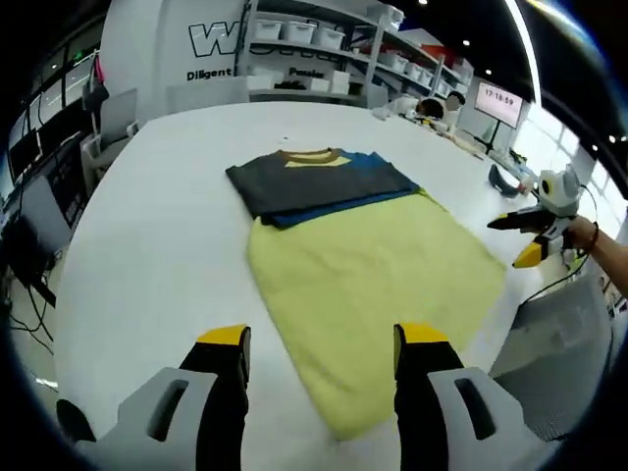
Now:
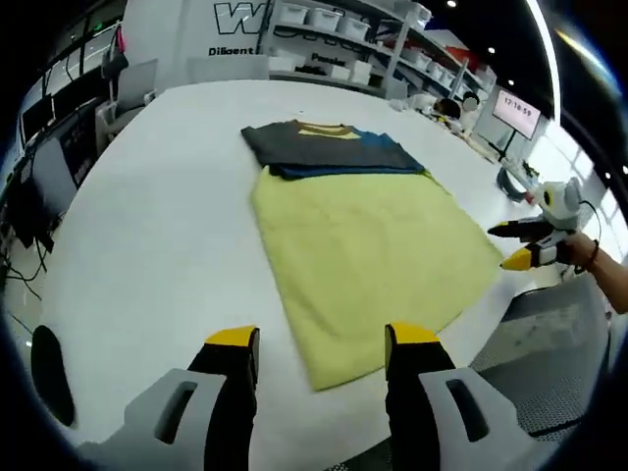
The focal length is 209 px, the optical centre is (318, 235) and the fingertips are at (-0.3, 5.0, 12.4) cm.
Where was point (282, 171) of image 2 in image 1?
[274, 220]
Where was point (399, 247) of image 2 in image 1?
[403, 287]
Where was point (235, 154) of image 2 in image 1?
[223, 200]
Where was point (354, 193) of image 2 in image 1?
[352, 232]
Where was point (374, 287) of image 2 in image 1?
[382, 335]
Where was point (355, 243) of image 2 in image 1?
[359, 292]
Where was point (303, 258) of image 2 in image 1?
[310, 319]
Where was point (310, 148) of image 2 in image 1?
[300, 186]
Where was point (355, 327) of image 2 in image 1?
[367, 378]
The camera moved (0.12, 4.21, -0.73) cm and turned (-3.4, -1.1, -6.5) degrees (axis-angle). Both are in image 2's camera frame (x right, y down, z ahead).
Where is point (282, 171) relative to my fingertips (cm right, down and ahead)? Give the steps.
Match in image 1: (274, 220)
Lens distortion: too large to triangulate
Depth by eye ≈ 25.3 cm
Right of the camera ≈ -4.6 cm
Down from the camera ≈ -8.1 cm
From the fingertips = (right, down, depth) - fingertips = (-4.6, -8.1, 25.3) - (-0.3, 5.0, 12.4) = (-4.3, -13.1, 12.9) cm
Between the fingers? no
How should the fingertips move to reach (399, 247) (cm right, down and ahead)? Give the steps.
Match in image 1: (403, 287)
Lens distortion: too large to triangulate
Depth by eye ≈ 22.1 cm
Right of the camera ≈ 9.1 cm
Down from the camera ≈ 1.4 cm
From the fingertips = (right, down, depth) - fingertips = (9.1, 1.4, 22.1) - (-0.3, 5.0, 12.4) = (9.4, -3.6, 9.7) cm
Between the fingers? no
